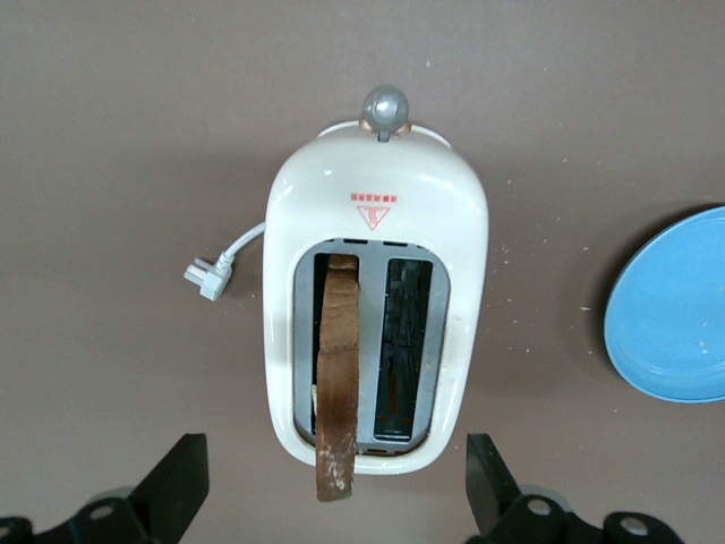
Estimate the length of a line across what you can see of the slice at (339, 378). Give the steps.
Real size ≈ 1.9 cm
Edges: (316, 378), (358, 378)
Size in pixels = 358 − 316 = 42 px
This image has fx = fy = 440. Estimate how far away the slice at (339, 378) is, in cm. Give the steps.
Depth = focal length × real size ÷ size in pixels = 440 × 1.9 ÷ 42 = 19.9 cm
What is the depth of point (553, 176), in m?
0.38
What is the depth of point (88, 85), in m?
0.36
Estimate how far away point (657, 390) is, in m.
0.43
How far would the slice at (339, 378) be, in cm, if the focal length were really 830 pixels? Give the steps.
Depth = focal length × real size ÷ size in pixels = 830 × 1.9 ÷ 42 = 37.5 cm
